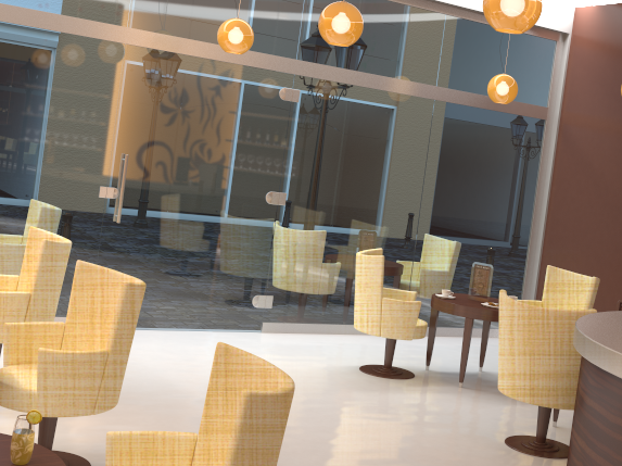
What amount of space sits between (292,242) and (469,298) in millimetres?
1917

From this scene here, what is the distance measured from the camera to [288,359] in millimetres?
8359

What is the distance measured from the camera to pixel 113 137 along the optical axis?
8.51 metres

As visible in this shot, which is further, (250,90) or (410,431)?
(250,90)

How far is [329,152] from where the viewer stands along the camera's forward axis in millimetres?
9481

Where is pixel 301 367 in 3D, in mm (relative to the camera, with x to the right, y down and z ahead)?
(-75, 1111, 8080)

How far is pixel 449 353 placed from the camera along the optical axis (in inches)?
372

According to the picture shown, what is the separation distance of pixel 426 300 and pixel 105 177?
365 cm

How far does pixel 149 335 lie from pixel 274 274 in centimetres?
136

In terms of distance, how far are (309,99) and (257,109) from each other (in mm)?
555

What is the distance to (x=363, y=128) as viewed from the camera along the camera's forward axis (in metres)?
9.62

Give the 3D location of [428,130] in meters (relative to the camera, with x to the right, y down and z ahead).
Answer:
(1.22, -1.07, 9.97)

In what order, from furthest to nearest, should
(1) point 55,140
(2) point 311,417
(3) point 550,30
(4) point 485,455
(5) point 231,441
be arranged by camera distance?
1. (3) point 550,30
2. (1) point 55,140
3. (2) point 311,417
4. (4) point 485,455
5. (5) point 231,441

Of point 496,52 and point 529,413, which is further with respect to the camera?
point 496,52

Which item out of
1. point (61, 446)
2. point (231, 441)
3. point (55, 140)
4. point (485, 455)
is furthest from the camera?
point (55, 140)

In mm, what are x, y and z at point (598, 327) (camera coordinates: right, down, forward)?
(1411, 466, 4656)

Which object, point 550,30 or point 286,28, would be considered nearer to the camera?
point 286,28

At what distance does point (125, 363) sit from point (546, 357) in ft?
8.73

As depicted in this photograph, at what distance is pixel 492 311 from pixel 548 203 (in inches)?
126

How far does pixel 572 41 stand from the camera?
34.6 feet

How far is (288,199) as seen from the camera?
368 inches

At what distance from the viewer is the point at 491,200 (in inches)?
412

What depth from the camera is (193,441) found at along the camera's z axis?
363 centimetres
